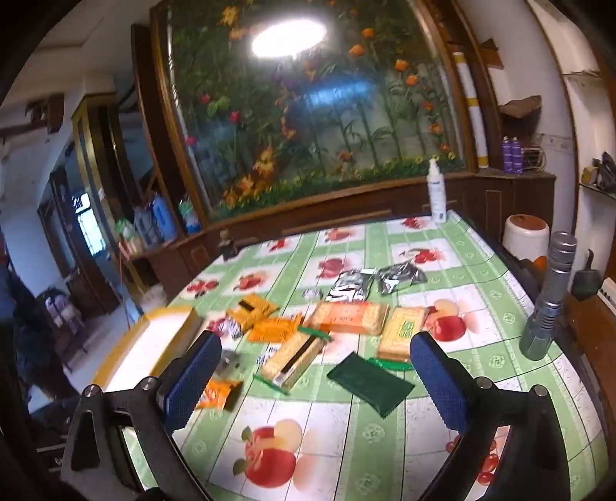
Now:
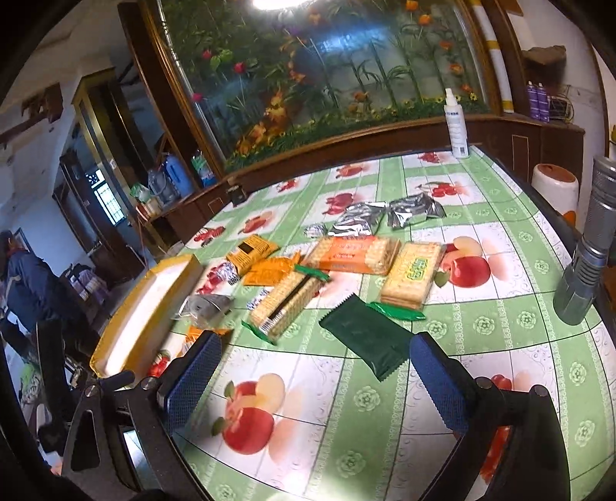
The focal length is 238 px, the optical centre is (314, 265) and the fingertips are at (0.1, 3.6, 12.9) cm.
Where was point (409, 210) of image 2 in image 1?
[396, 277]
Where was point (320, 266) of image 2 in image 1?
[321, 327]
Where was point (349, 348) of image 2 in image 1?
[354, 394]
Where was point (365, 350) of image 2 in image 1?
[369, 395]
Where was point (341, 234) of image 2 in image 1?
[337, 299]
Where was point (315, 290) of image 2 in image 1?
[319, 349]
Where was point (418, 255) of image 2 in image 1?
[406, 318]
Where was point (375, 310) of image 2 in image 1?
[373, 364]
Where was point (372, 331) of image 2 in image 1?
[372, 380]
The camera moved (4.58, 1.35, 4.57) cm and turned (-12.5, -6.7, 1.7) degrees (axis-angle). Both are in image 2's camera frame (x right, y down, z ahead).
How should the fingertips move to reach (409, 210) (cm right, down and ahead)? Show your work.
Match in image 1: (396, 277)
Lens distortion: too large to triangulate
Estimated depth ≈ 32.0 cm
Right of the camera ≈ 13.9 cm
Down from the camera ≈ -8.1 cm
From the fingertips = (right, down, depth) − fingertips = (13.9, -8.1, 32.0) − (0.1, 3.6, 12.9) = (13.8, -11.7, 19.1) cm
Between the fingers? no
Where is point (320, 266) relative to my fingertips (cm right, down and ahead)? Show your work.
Match in image 1: (321, 327)
Lens distortion: small
Without the rotation = (321, 327) rotated by (12.5, 6.7, -1.7) degrees = (350, 273)
Shift in x = 350 − 320 = 30 px
Pixels from centre = 350 − 314 = 36 px
Depth = (focal length × move right − pixels from centre × move ahead) ÷ shift = (238 × 4.58 − 36 × 4.57) ÷ 30 = (1090.04 − 164.52) ÷ 30 = 925.52 ÷ 30 = 30.9 cm
Right of the camera = (x − centre x) × depth ÷ focal length = (320 − 314) × 30.9 ÷ 238 = 0.8 cm
Down from the camera = (y − centre y) × depth ÷ focal length = (266 − 265) × 30.9 ÷ 238 = 0.1 cm
From the fingertips = (right, down, depth) − fingertips = (0.8, 0.1, 30.9) − (0.1, 3.6, 12.9) = (0.7, -3.5, 18.0) cm
Between the fingers? no
